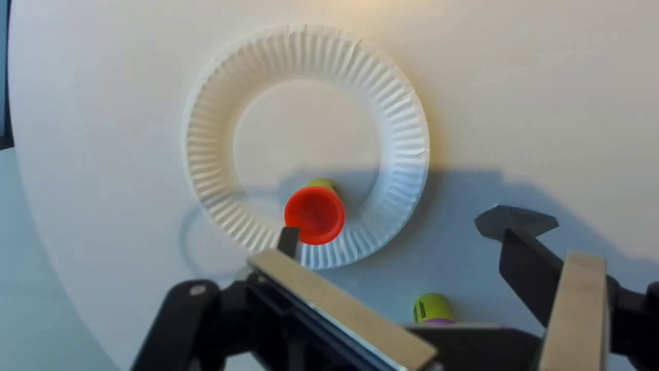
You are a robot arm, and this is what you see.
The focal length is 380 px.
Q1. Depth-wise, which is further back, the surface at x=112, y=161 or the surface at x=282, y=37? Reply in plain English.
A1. Measured from the camera, the farther of the surface at x=112, y=161 and the surface at x=282, y=37 is the surface at x=112, y=161.

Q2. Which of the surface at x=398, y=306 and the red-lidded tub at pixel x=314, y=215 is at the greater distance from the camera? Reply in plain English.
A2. For the surface at x=398, y=306 versus the red-lidded tub at pixel x=314, y=215, the deeper object is the surface at x=398, y=306.

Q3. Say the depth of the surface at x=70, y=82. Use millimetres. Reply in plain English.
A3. Relative to the camera, the surface at x=70, y=82 sits at a depth of 355 millimetres.

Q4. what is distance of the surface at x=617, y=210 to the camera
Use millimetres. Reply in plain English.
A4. From the lens, the surface at x=617, y=210 is about 338 millimetres away.

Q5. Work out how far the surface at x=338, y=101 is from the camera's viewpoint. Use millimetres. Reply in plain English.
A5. The z-distance from the camera to the surface at x=338, y=101 is 333 millimetres.

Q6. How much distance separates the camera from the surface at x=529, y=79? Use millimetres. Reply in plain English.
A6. Looking through the camera, the surface at x=529, y=79 is about 310 millimetres away.

